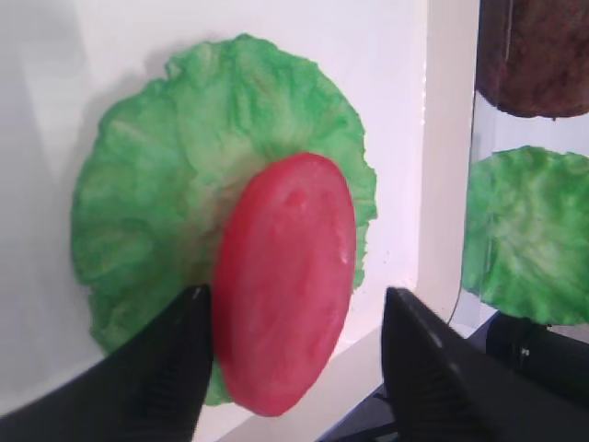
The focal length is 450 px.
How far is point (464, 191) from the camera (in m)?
0.256
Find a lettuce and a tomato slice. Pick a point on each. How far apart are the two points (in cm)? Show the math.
Lettuce: at (185, 176), depth ≈ 12.9 cm
Tomato slice: at (287, 277), depth ≈ 12.8 cm
Gap across the image ≈ 4.1 cm
Depth gap = 12.9 − 12.8 = 0.1 cm
Total distance = √(gap across the image² + depth gap²) = √(4.1² + 0.1²) = 4.1 cm
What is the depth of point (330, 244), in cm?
14.3
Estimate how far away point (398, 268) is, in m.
0.265
